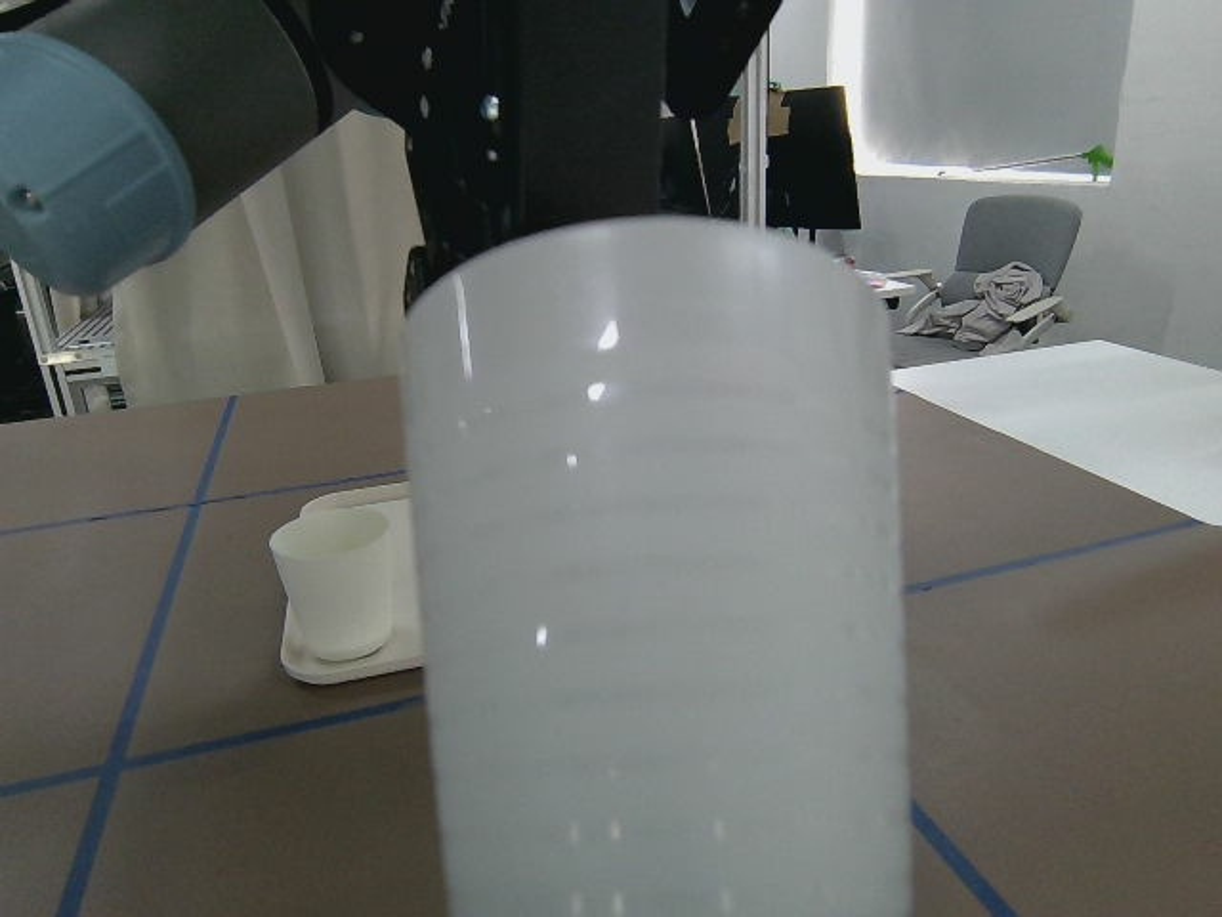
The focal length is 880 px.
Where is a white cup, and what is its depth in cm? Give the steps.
Pixel: (333, 553)
Opposite edges: (327, 508), (336, 661)
Size in pixels = √((336 − 327)² + (661 − 508)²) = 153 px
Real size ≈ 10.3 cm
Distance = focal length × real size / size in pixels = 880 × 10.3 / 153 = 59.2 cm
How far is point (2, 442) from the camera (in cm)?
108.4
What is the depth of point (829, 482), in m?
0.131
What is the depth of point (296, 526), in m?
0.592
